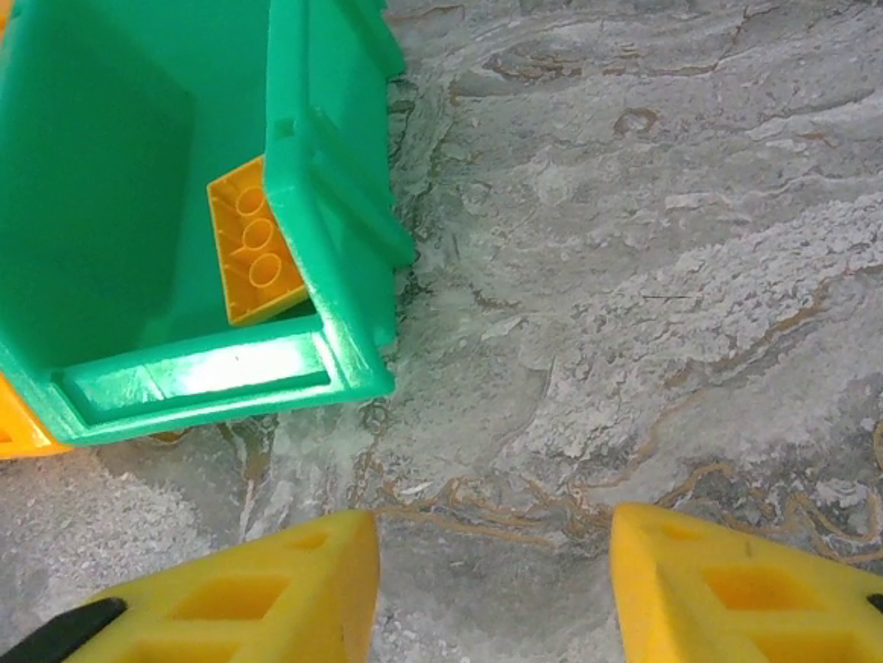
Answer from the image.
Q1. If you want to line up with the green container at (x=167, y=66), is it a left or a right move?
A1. left

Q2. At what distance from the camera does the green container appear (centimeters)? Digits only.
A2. 26.2

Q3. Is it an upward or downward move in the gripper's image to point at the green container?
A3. up

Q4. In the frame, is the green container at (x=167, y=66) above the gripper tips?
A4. yes

